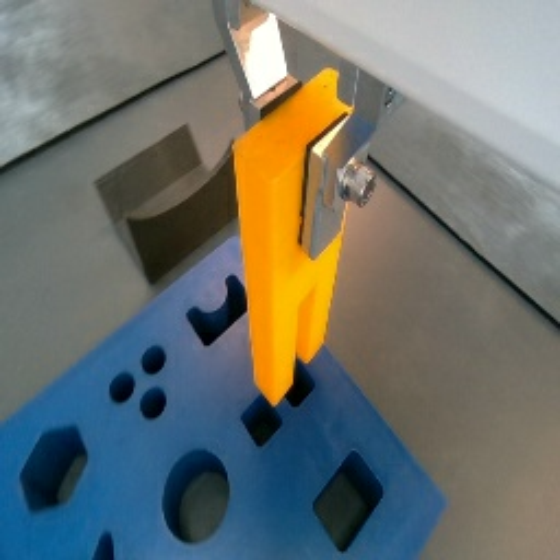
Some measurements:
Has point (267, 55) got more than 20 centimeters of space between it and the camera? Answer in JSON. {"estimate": false}
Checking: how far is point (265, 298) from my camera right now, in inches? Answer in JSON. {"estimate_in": 6.0}
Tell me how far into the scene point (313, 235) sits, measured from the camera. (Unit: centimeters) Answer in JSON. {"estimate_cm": 12.8}
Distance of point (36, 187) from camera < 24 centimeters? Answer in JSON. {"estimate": false}
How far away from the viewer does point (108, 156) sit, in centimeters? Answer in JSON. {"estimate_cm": 43.5}
